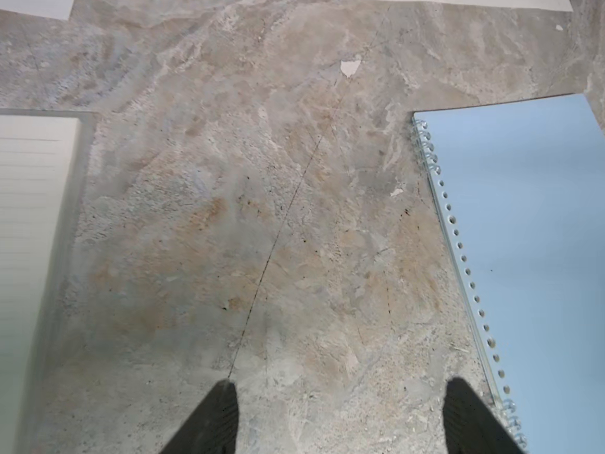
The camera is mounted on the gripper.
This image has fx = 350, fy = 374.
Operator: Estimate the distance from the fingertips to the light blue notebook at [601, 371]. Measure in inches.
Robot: 10.5 inches
